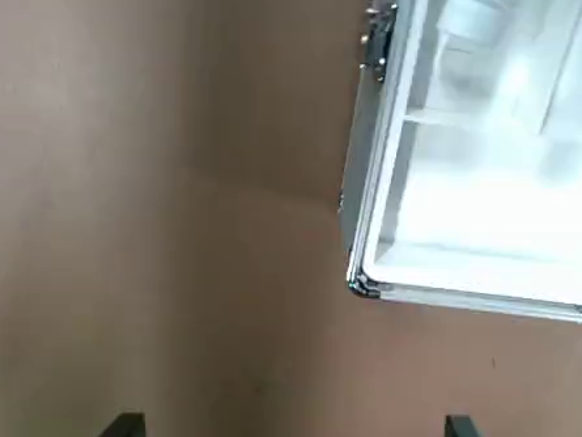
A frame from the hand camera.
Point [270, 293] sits 40.8 centimeters from the camera.
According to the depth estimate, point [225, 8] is 33.3 centimeters from the camera.
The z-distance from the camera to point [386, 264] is 26.4 centimeters.
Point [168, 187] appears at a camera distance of 37.9 centimeters.
